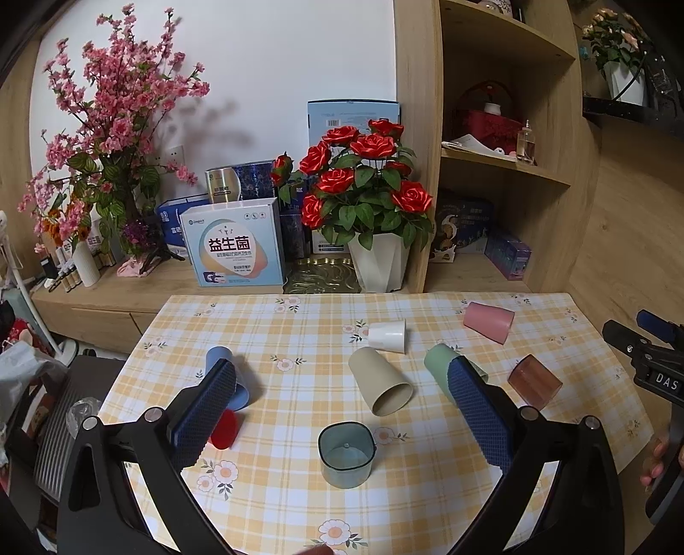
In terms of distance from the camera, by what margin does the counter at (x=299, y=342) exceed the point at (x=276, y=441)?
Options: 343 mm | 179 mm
179 mm

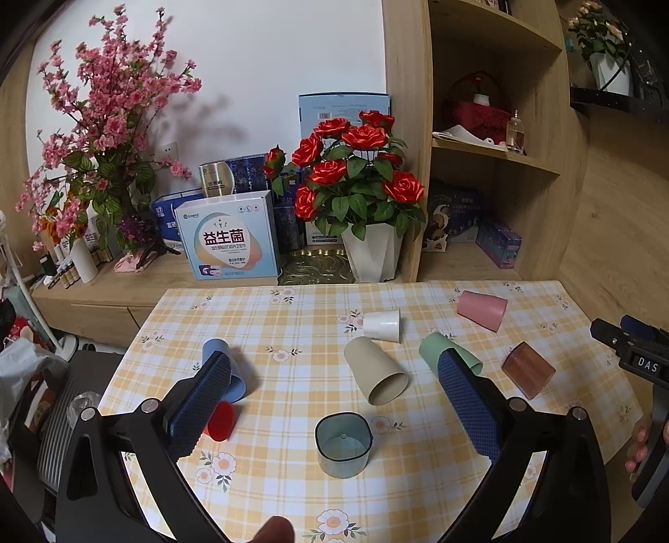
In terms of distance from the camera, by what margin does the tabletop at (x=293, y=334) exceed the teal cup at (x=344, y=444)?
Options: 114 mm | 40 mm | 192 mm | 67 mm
192 mm

